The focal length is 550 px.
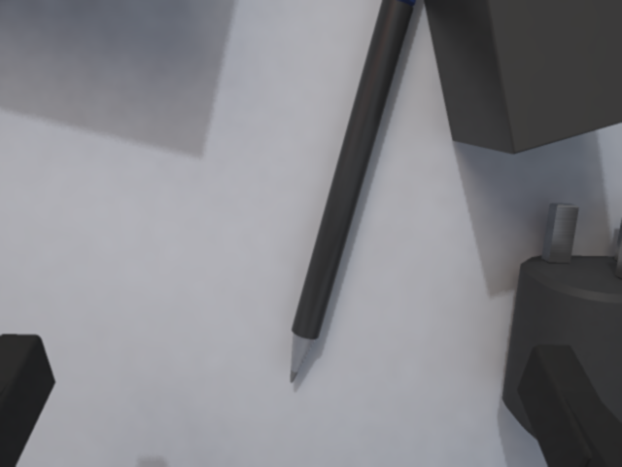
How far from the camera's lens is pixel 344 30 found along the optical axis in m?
0.142

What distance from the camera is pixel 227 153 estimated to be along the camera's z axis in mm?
146

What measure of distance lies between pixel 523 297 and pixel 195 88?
10.4cm

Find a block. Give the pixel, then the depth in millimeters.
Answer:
(527, 69), 111 millimeters

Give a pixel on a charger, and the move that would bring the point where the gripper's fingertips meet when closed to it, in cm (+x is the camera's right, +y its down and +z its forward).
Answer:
(569, 312), offset (6.7, -0.7, 2.3)

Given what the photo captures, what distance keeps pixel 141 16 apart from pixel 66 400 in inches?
4.28

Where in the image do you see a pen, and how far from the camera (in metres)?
(349, 174), 0.143 metres

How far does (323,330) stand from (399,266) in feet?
0.096

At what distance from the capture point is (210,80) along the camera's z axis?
14.2 centimetres

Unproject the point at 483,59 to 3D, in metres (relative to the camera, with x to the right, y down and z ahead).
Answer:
(0.037, -0.037, 0.116)

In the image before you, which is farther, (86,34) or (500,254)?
(500,254)

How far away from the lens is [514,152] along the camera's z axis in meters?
0.115

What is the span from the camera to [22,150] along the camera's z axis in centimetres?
14.1

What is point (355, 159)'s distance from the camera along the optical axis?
142 millimetres

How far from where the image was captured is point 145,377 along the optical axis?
6.29 inches

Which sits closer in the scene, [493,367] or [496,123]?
[496,123]

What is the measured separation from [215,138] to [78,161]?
0.118 feet

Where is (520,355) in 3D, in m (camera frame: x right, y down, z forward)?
(0.057, 0.033, 0.150)

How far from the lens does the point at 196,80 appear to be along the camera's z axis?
14.1 centimetres

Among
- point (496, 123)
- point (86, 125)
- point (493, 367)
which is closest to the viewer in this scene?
point (496, 123)
